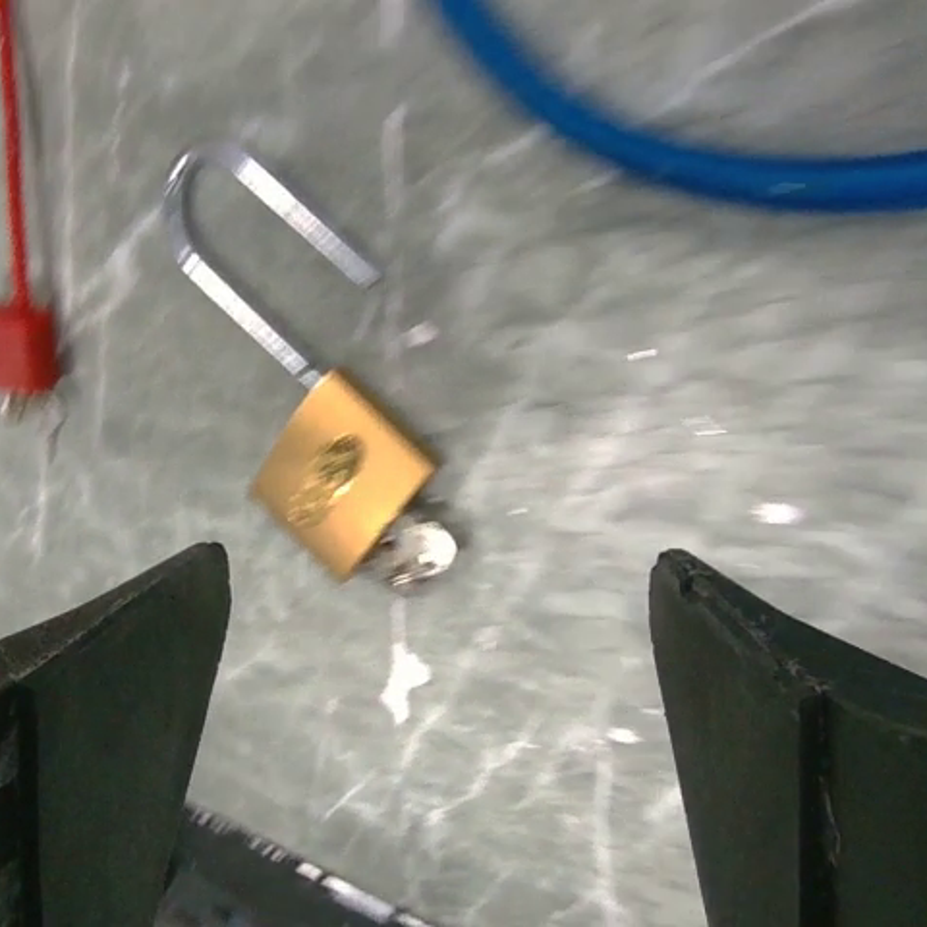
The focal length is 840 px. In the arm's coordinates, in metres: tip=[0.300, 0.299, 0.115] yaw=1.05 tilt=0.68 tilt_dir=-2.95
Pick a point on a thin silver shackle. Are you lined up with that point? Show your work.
Thin silver shackle: at (209, 155)
Where the gripper would land if it went straight down: (621, 413)
Gap right in the image ~ -0.135 m
Gap up in the image ~ 0.065 m
Image right, in the arm's axes = (cos(yaw), sin(yaw)) = (cos(1.05), sin(1.05)) = (0.498, 0.867)
Image up, in the arm's axes = (-sin(yaw), cos(yaw)) = (-0.867, 0.498)
Move = gap right * image right + gap up * image up = -0.135 * (0.498, 0.867) + 0.065 * (-0.867, 0.498) = (-0.124, -0.085) m
Target = tip + move = (0.300, 0.299) + (-0.124, -0.085) = (0.176, 0.214) m
Length of the move = sqrt((-0.124)**2 + (-0.085)**2) = 0.150 m
Lined up (within 0.02 m)? 0.150 >= 0.02, so no
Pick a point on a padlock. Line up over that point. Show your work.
Padlock: at (346, 472)
Where the gripper would land if it went straight down: (621, 413)
Gap right in the image ~ -0.080 m
Gap up in the image ~ -0.027 m
Image right, in the arm's axes = (cos(yaw), sin(yaw)) = (cos(1.05), sin(1.05)) = (0.498, 0.867)
Image up, in the arm's axes = (-sin(yaw), cos(yaw)) = (-0.867, 0.498)
Move = gap right * image right + gap up * image up = -0.080 * (0.498, 0.867) + (-0.027) * (-0.867, 0.498) = (-0.016, -0.083) m
Target = tip + move = (0.300, 0.299) + (-0.016, -0.083) = (0.284, 0.216) m
Length of the move = sqrt((-0.016)**2 + (-0.083)**2) = 0.085 m
Lined up to begin with (within 0.02 m)? 0.085 >= 0.02, so no
